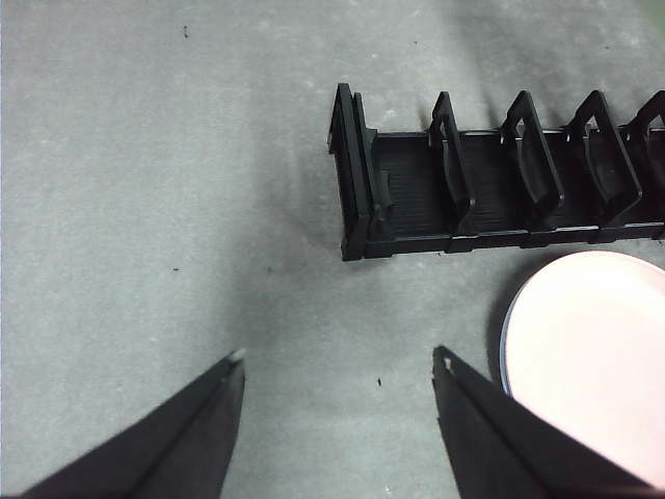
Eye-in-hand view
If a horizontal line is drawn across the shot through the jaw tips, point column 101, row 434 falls below it.
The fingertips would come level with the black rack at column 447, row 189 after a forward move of 29.2 cm.
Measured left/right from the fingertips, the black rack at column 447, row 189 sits 9.1 cm right.
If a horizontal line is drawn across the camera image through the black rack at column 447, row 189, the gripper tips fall below it.
